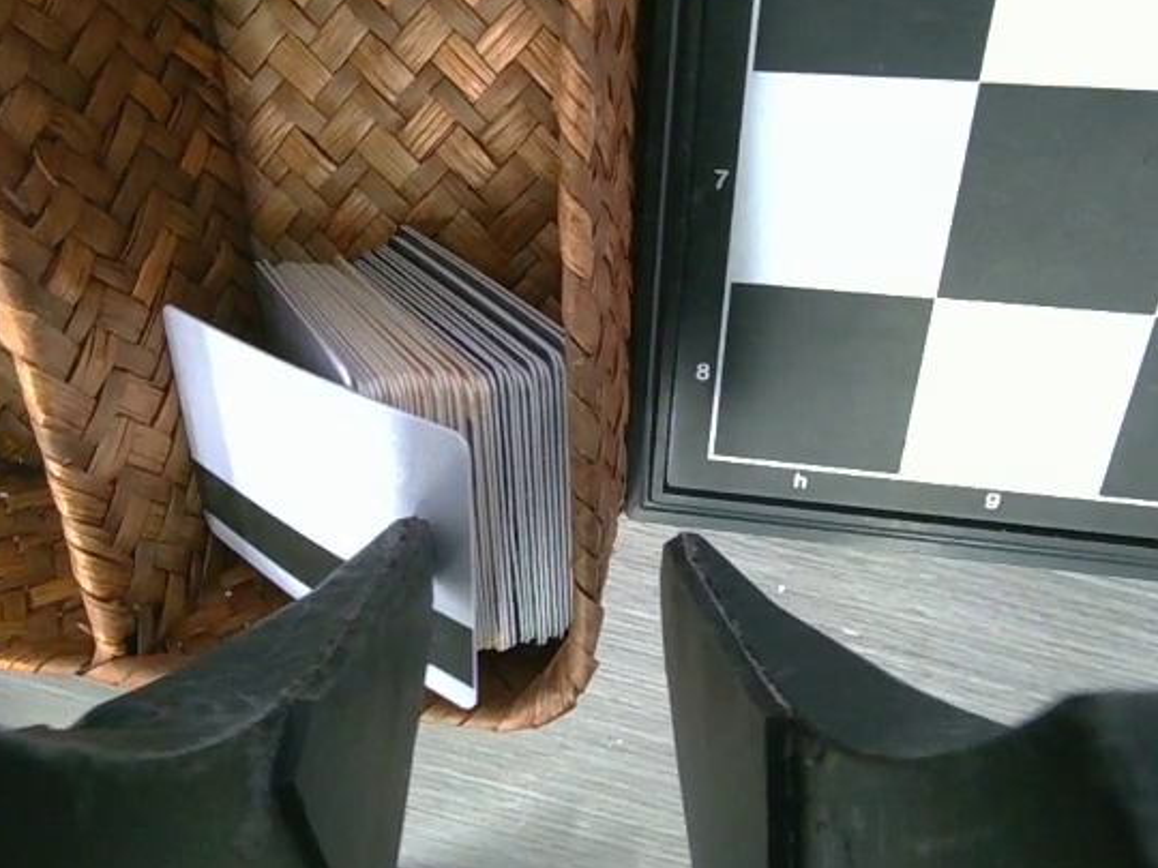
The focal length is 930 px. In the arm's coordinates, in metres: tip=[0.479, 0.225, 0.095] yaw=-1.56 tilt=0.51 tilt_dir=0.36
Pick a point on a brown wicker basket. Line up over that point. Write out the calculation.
Brown wicker basket: pixel (164, 88)
Where the gripper would land: (554, 519)
Error right in the image ≈ -0.098 m
Error up in the image ≈ 0.064 m
Image right, in the arm's axes = (cos(yaw), sin(yaw)) = (cos(-1.56), sin(-1.56)) = (0.011, -1.000)
Image up, in the arm's axes = (-sin(yaw), cos(yaw)) = (1.000, 0.011)
Move = error right · image right + error up · image up = -0.098 · (0.011, -1.000) + 0.064 · (1.000, 0.011) = (0.063, 0.099) m
New position = tip + move = (0.479, 0.225) + (0.063, 0.099) = (0.542, 0.324) m
Distance to move = √(0.063² + 0.099²) = 0.117 m
Lined up to begin with (within 0.02 m)? 0.117 ≥ 0.02, so no
